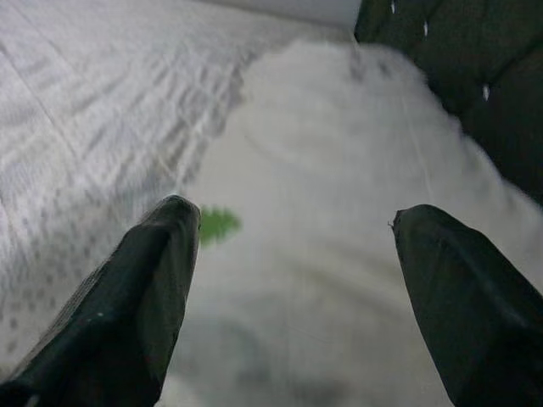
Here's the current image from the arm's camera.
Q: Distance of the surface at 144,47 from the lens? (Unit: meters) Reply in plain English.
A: Looks like 0.849 m.
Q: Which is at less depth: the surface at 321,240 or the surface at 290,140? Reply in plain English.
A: The surface at 321,240, by the look of it.
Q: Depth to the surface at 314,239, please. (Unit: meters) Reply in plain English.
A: Close to 0.243 m.
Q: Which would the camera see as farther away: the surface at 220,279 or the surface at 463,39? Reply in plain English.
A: I think the surface at 463,39.
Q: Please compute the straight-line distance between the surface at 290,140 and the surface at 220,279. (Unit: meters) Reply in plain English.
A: 0.147 m or so.
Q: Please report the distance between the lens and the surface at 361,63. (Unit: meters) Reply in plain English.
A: The surface at 361,63 sits about 0.457 m away.
